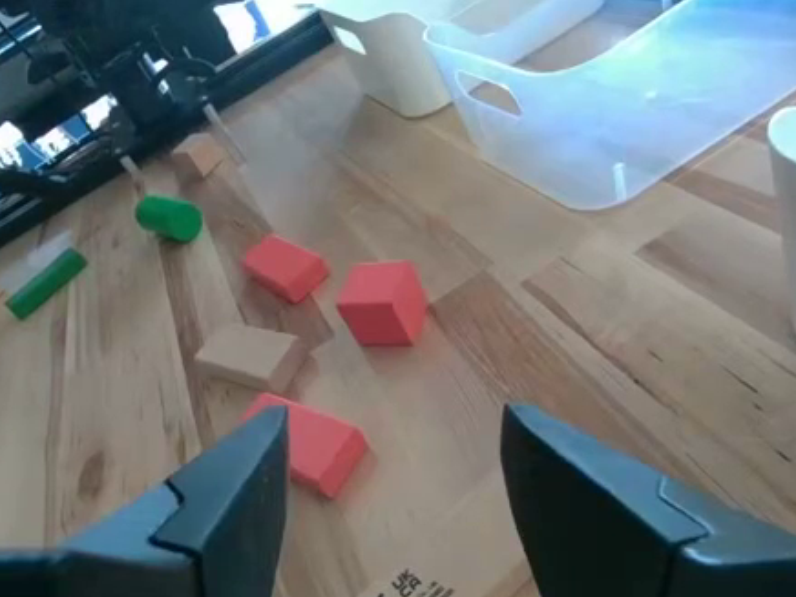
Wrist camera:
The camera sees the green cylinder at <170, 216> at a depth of 45.7 centimetres.
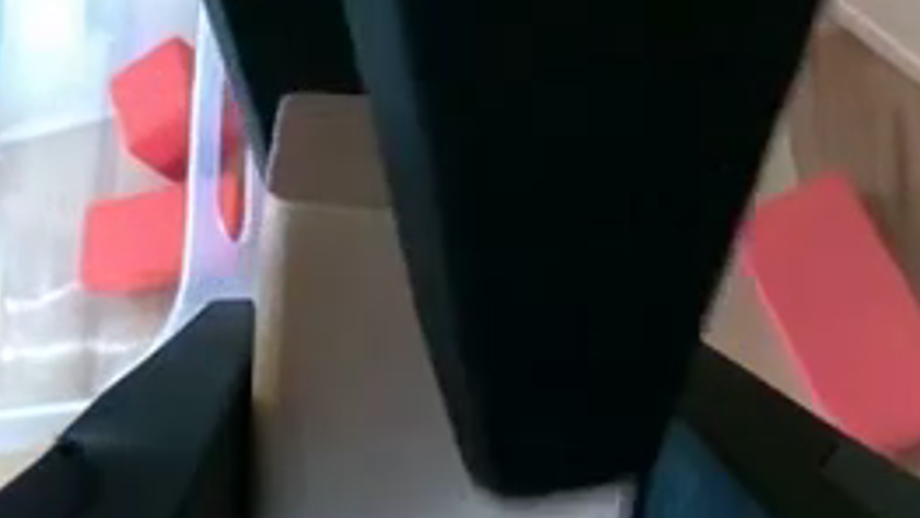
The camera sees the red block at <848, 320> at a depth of 25.0 centimetres.
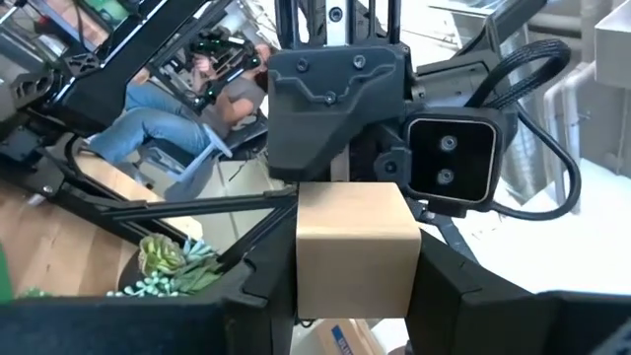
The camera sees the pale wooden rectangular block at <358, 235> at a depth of 8.5 centimetres.
